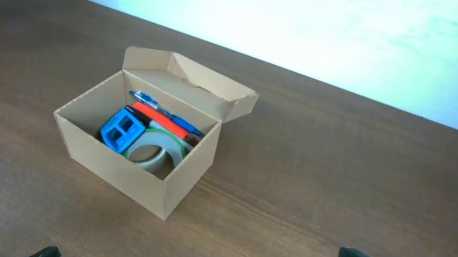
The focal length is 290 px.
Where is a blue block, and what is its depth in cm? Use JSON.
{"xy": [123, 128], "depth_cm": 40.1}
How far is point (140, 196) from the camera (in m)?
0.404
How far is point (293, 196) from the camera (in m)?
0.467
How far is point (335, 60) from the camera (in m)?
0.642
